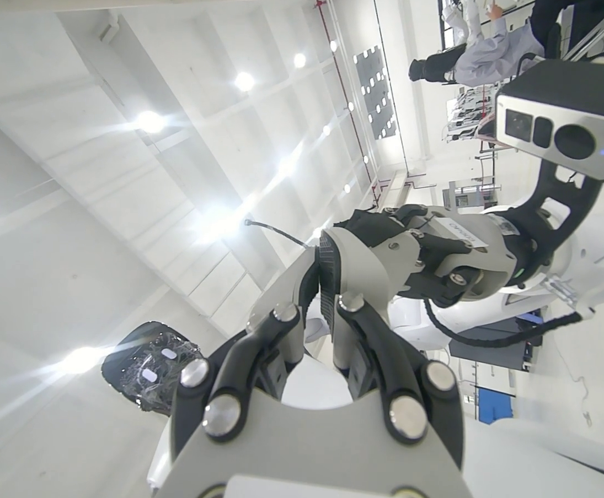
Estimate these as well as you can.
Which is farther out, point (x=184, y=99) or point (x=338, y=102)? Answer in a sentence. Looking at point (x=184, y=99) and point (x=338, y=102), the one further back is point (x=338, y=102).
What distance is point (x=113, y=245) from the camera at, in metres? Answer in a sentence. The camera's distance to point (x=113, y=245) comes out to 4.83 m.
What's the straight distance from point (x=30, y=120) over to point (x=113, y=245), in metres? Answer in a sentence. The distance separating point (x=30, y=120) and point (x=113, y=245) is roughly 2.14 m.
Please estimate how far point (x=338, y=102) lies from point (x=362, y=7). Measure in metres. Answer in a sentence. The Euclidean distance from point (x=338, y=102) to point (x=362, y=7) measures 2.13 m.
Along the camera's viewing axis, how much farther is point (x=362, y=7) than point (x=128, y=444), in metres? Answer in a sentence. Along the optical axis, point (x=362, y=7) is offset behind point (x=128, y=444) by 1.32 m.
